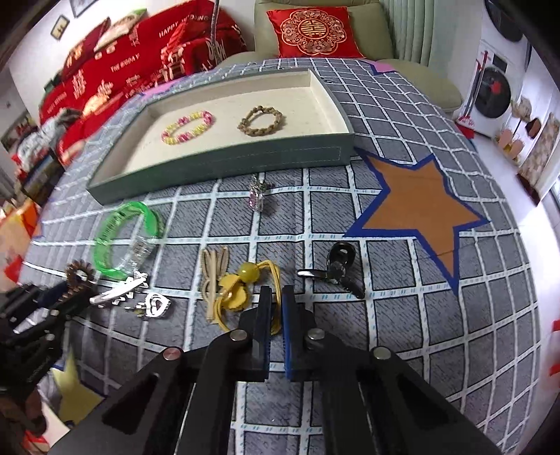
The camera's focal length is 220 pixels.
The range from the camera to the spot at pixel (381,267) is 13cm.
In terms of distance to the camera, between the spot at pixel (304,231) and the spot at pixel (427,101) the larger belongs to the spot at pixel (427,101).
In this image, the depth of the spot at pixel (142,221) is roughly 18cm.
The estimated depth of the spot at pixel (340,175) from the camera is 17cm.
